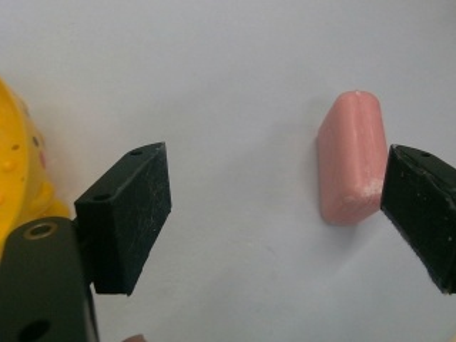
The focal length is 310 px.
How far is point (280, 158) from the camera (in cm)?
23.0
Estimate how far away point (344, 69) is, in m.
0.276
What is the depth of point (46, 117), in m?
0.223
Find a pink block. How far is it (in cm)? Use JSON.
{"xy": [348, 161], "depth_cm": 17.8}
